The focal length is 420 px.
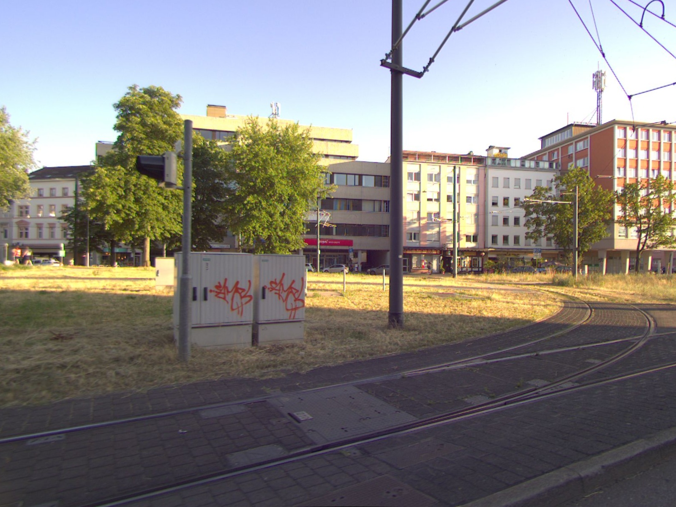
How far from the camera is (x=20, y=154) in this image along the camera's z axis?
51886mm

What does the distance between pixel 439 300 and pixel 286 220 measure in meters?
33.0

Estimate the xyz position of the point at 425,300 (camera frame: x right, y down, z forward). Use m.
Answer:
(2.71, 1.40, 12.76)

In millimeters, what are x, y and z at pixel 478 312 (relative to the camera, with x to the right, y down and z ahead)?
(3599, 1457, 10576)

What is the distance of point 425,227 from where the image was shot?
63.6m

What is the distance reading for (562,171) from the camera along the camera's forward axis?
68.2m

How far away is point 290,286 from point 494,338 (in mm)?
4051

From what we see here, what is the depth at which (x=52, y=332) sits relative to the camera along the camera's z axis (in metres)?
6.25

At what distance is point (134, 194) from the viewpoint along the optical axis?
36.3 meters

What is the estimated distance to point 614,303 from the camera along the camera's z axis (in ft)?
48.1

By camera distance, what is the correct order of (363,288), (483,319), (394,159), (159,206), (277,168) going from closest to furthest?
1. (394,159)
2. (483,319)
3. (363,288)
4. (159,206)
5. (277,168)

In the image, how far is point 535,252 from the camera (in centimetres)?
5618

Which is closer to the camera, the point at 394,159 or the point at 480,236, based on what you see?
the point at 394,159

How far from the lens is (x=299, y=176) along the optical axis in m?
42.5

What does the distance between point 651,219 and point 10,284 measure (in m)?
67.1

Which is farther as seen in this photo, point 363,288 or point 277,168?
point 277,168

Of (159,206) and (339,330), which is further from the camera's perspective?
(159,206)

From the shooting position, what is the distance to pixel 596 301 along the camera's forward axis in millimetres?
15522

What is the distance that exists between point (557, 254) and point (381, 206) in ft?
98.1

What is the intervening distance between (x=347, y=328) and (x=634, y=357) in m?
4.79

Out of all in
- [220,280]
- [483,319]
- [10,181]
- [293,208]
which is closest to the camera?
[220,280]

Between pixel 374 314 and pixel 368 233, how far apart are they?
191 ft

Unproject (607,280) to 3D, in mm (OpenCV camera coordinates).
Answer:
(18516, 1804, 28051)
